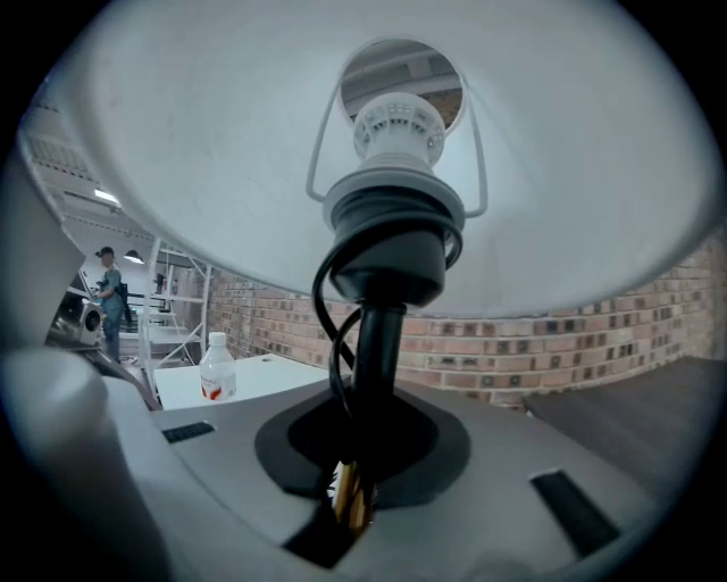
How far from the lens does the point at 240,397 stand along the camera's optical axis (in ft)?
1.32

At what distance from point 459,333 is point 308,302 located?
2.221 feet

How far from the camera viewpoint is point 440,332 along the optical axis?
56.3 cm

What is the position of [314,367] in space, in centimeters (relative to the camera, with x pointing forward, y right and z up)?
(75.0, -24.3, -37.6)

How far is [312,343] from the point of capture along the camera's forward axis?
2.563 ft

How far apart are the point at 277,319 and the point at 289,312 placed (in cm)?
10.9

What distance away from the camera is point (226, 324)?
1.20 meters

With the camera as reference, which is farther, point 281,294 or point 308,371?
point 281,294

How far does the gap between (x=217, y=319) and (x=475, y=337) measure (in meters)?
1.94

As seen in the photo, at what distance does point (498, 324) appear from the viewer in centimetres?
48.3

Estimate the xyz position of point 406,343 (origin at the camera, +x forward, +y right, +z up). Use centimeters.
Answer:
(60.7, 15.1, -20.6)

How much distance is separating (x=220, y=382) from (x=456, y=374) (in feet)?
2.15

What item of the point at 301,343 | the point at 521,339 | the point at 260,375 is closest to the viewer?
the point at 521,339

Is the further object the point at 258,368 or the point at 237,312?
the point at 237,312

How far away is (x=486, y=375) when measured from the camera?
18.63 inches

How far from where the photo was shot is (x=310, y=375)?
65.4cm

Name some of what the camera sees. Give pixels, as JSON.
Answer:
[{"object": "black socket", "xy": [391, 246]}, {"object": "person", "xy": [107, 301]}]

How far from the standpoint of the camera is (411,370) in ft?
1.92
